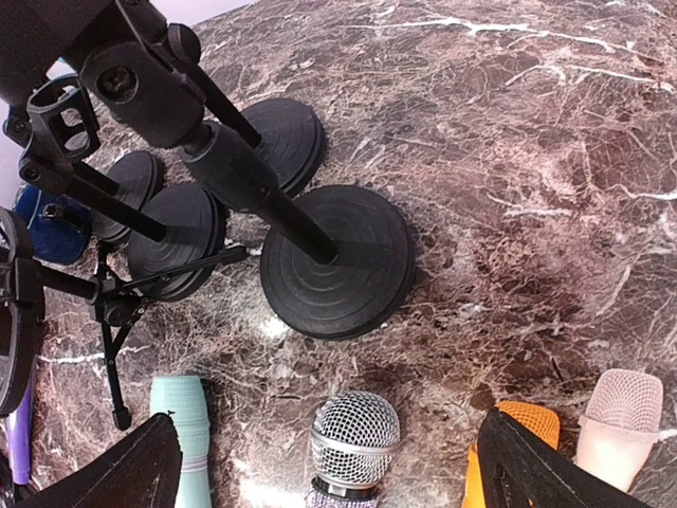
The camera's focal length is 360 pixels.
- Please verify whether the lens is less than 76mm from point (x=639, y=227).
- No
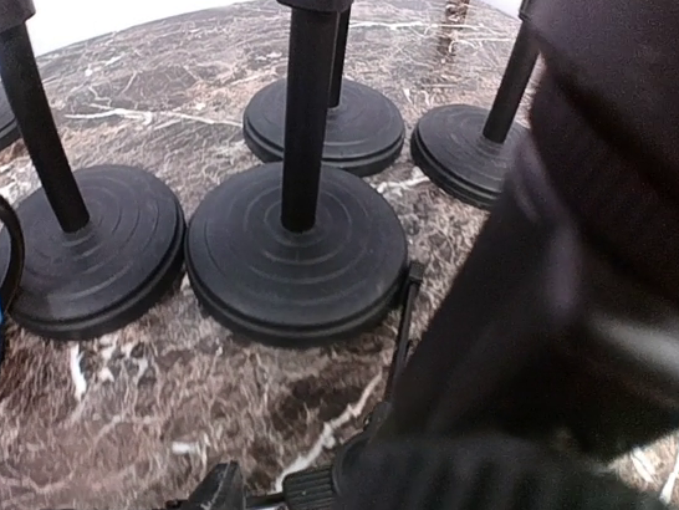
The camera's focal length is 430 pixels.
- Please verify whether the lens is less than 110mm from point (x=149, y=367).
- No
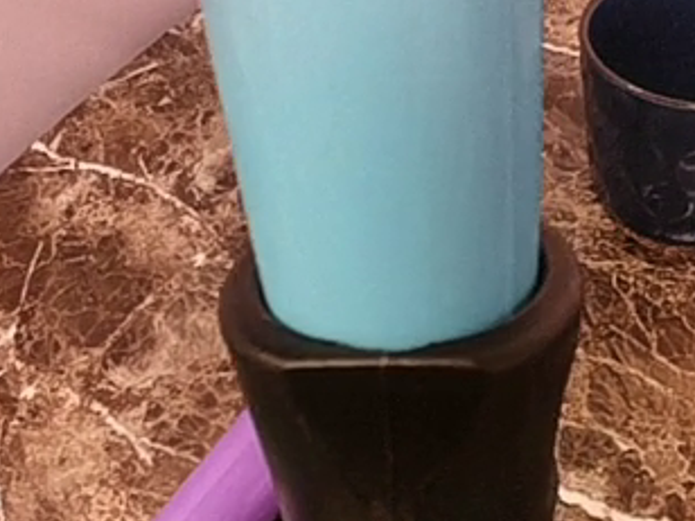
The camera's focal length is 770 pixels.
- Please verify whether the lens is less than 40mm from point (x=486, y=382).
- No
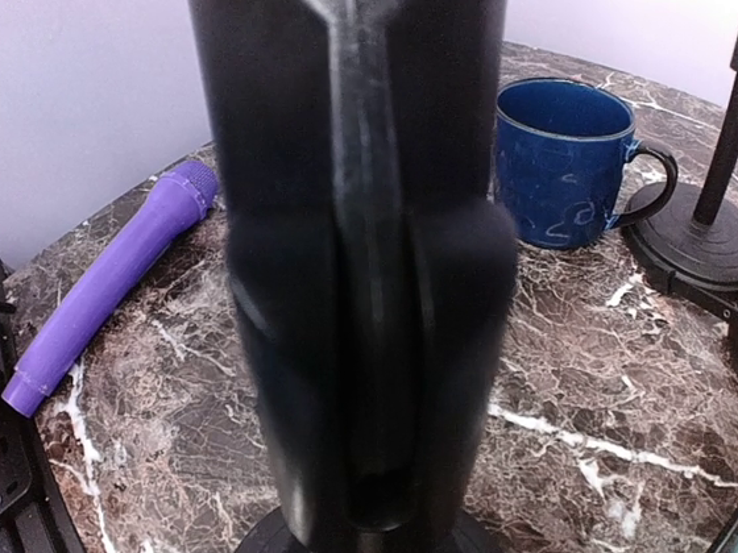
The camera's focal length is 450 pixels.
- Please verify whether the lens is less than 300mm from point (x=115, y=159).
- No
